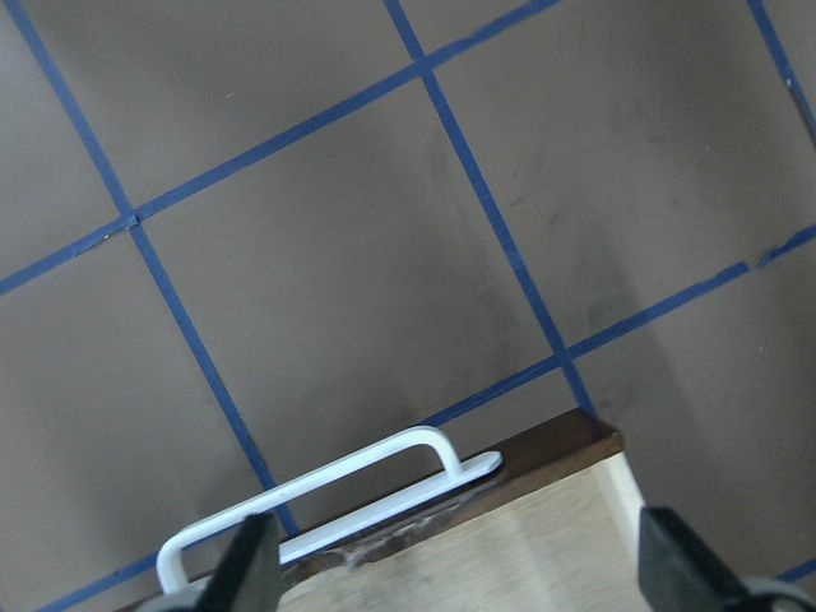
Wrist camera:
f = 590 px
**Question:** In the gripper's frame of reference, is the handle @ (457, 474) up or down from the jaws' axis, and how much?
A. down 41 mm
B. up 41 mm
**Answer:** A

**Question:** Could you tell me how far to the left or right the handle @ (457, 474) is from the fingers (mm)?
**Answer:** right 11 mm

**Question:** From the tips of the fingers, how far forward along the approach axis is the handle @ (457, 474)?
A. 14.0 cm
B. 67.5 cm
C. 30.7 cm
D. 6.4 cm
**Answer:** A

